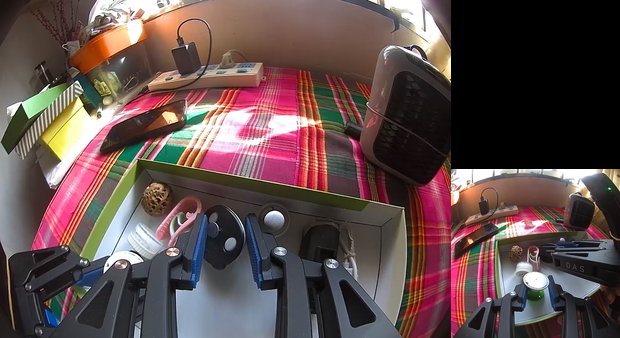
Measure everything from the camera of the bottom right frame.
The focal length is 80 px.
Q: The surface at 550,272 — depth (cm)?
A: 14.9 centimeters.
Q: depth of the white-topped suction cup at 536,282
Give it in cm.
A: 10.0 centimeters.
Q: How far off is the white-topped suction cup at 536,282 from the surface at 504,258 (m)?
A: 0.093 meters.
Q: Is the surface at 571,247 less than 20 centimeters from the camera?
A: Yep.
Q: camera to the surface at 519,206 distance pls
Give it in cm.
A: 42.9 centimeters.
